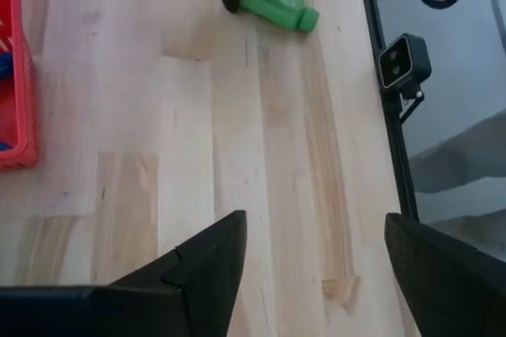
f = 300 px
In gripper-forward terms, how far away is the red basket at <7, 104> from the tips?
125mm
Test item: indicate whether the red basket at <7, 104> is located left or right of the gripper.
left
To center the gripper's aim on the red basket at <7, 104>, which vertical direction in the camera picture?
up
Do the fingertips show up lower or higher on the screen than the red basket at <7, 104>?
lower
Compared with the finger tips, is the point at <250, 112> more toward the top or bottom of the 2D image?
top
